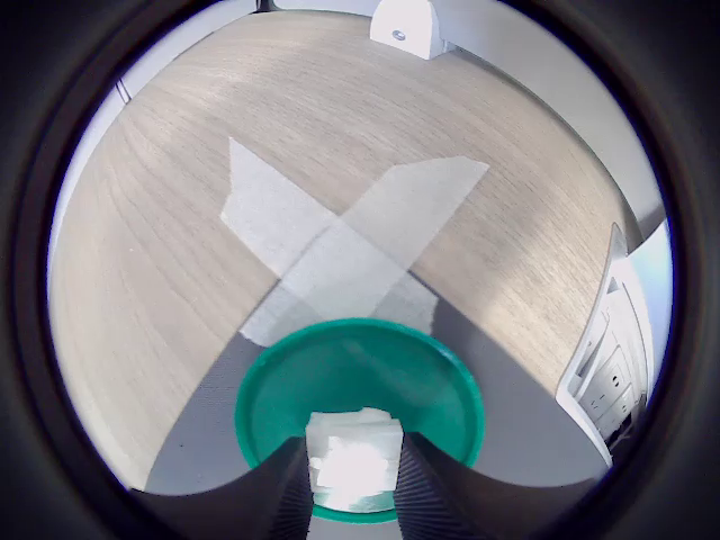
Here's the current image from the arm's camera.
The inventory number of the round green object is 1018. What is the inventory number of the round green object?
1018

Give me the range from the camera to the spot at x=323, y=280. Give it in millimeters.
Approximately 108 mm

Tell me the distance from the camera to the green lid at x=338, y=372. Give it in millimeters.
Approximately 99 mm

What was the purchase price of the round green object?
The price of the green object cannot be determined from the photo.

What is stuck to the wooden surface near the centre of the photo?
Crossed strips of pale tape

Which is at a greater distance from the camera, the spot at x=430, y=358 or the spot at x=423, y=65?
The spot at x=423, y=65

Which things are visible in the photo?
A round green object, a white block-like object, pale tape, gripper fingers, a wooden surface and white equipment

What's the camera depth reading for the spot at x=379, y=314? Give it in millimeters.
Approximately 106 mm

